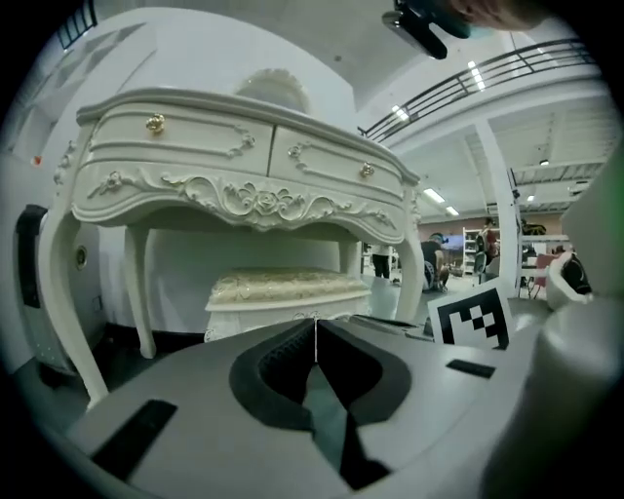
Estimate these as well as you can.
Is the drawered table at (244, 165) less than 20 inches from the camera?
Yes.

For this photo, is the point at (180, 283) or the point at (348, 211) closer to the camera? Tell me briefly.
The point at (348, 211), by the look of it.

